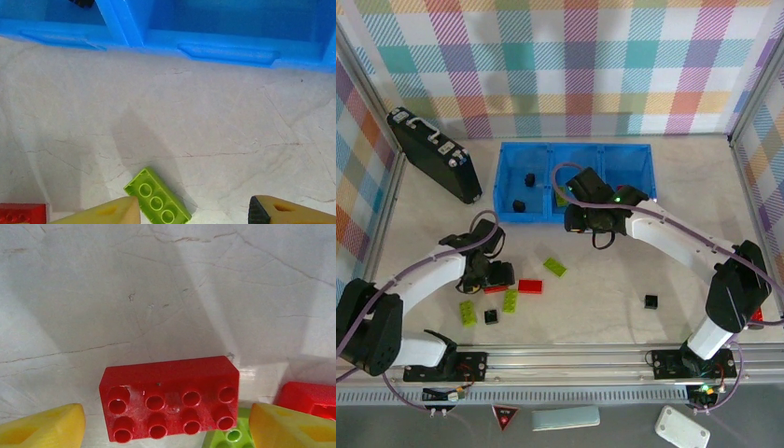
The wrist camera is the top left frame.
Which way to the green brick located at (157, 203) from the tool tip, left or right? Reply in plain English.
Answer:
Measured against the claw, the green brick located at (157, 203) lies left.
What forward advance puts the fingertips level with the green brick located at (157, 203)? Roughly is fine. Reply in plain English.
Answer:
Looking down the gripper's axis, the fingertips are behind the green brick located at (157, 203) by 12 cm.
